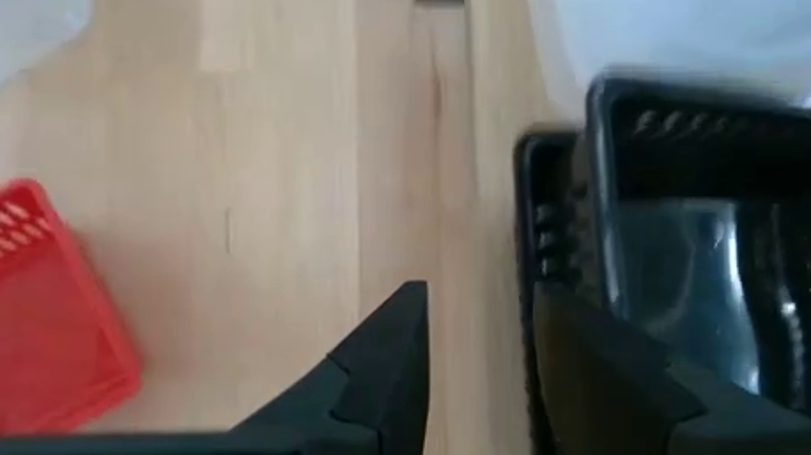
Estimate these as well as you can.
Operator: What advance is still needed to bring the fingertips level with the red basket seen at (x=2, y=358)?
(A) 0.042 m
(B) 0.081 m
(C) 0.156 m
(D) 0.300 m
Robot: (C) 0.156 m
Operator: What lateral offset separates the red basket from the gripper's fingertips?
(A) left by 0.234 m
(B) right by 0.234 m
Robot: (A) left by 0.234 m
Operator: Vertically, in the gripper's view, how far is the red basket from the jaws' center line?
(A) up by 0.116 m
(B) down by 0.116 m
Robot: (B) down by 0.116 m
